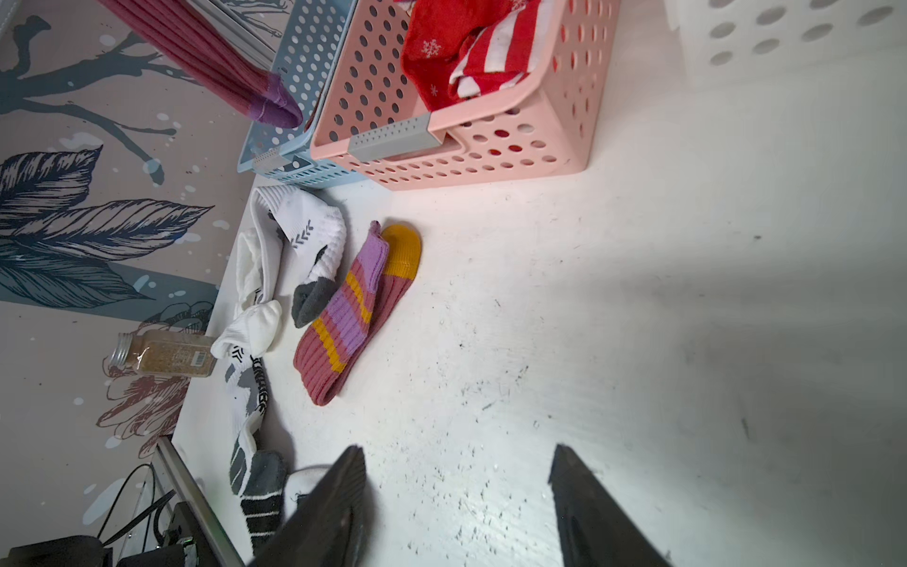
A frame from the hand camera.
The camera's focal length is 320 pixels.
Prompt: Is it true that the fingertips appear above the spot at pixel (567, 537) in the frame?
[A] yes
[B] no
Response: A

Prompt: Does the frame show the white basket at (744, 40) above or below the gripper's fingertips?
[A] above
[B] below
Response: A

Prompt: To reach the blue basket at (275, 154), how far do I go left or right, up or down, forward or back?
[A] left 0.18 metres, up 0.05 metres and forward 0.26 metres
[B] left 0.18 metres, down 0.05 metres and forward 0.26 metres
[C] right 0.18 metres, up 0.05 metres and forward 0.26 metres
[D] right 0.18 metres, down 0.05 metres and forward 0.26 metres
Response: A

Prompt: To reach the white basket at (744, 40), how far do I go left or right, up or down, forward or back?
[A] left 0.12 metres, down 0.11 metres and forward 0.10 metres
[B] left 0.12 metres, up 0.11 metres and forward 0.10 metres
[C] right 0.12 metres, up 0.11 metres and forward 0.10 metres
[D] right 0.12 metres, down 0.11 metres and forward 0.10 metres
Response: C

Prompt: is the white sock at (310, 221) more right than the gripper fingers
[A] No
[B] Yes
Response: A

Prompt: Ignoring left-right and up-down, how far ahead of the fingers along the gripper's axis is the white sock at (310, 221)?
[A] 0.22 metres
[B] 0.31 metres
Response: B

